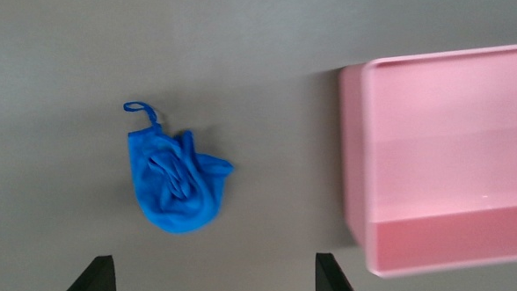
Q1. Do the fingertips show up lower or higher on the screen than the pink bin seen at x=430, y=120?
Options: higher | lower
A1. lower

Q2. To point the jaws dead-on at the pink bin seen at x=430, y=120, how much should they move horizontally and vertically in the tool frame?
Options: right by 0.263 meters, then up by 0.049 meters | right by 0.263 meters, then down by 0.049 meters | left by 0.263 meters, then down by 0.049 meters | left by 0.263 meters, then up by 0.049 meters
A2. right by 0.263 meters, then up by 0.049 meters

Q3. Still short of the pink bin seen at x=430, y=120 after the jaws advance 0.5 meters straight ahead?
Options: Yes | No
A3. No

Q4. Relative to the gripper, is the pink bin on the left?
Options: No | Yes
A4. No

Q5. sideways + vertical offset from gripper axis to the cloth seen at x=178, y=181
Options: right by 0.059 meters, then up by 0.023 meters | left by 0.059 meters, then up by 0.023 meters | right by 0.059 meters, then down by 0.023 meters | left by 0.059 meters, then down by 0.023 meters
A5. left by 0.059 meters, then down by 0.023 meters

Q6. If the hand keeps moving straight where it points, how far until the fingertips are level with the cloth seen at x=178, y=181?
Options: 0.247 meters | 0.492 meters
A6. 0.247 meters

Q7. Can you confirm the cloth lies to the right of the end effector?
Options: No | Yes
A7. No

